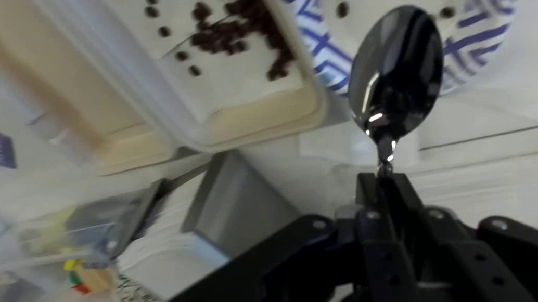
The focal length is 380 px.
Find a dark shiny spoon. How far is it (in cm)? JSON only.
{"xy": [397, 67], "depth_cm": 14.0}
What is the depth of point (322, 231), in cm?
11.7
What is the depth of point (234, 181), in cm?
40.0
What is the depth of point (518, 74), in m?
0.307
